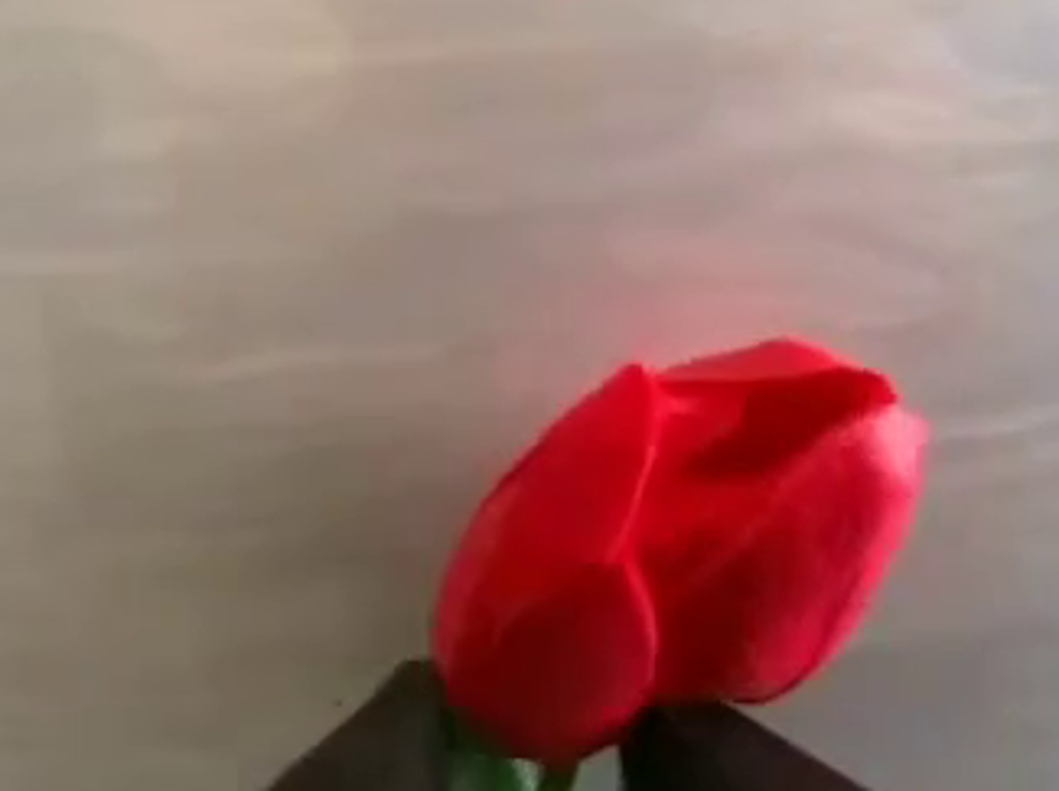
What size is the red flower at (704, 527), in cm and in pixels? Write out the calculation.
Real span ≈ 4.0 cm
Opposite edges: (493, 739), (864, 368)
Span in pixels = √((864 - 493)² + (739 - 368)²) = 525 px
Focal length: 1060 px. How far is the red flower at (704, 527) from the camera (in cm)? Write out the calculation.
Distance = focal length × real span / span in pixels = 1060 × 4.0 / 525 = 8.1 cm
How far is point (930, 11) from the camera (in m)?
0.082
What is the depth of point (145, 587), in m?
0.107
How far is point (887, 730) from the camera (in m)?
0.106
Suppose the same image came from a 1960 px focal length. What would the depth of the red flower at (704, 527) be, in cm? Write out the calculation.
Distance = focal length × real span / span in pixels = 1960 × 4.0 / 525 = 14.9 cm
